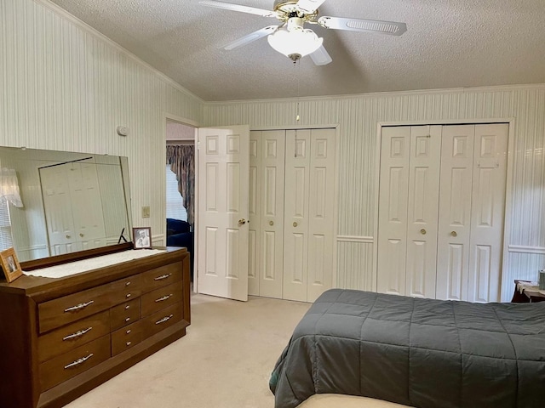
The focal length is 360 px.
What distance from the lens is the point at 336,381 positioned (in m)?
1.85

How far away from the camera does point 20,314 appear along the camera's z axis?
1.94 meters

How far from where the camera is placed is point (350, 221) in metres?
4.05

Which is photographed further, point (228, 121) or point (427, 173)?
point (228, 121)

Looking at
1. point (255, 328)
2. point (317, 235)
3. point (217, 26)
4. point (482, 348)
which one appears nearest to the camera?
point (482, 348)

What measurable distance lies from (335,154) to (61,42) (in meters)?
2.74

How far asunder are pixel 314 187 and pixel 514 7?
2438 mm

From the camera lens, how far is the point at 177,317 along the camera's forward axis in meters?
3.16

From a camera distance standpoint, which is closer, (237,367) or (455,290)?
(237,367)

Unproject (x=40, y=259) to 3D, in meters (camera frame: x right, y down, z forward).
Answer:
(-1.56, 0.37, 2.43)

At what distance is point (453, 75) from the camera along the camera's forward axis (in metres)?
3.30

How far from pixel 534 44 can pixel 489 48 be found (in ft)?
0.95

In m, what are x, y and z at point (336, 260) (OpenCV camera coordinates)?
(0.73, 0.64, 4.12)

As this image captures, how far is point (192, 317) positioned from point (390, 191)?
247cm

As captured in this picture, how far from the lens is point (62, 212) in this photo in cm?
266

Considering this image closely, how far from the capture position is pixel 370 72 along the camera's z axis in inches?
132

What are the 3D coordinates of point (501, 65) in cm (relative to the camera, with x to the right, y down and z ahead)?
(192, -116, 303)

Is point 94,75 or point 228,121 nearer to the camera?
point 94,75

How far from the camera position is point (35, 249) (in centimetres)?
242

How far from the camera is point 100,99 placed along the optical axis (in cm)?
295

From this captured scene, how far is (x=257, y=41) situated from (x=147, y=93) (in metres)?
1.26

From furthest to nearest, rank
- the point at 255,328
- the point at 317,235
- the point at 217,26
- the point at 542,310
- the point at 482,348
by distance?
the point at 317,235 > the point at 255,328 > the point at 217,26 > the point at 542,310 > the point at 482,348

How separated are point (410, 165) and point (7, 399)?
3.78 meters
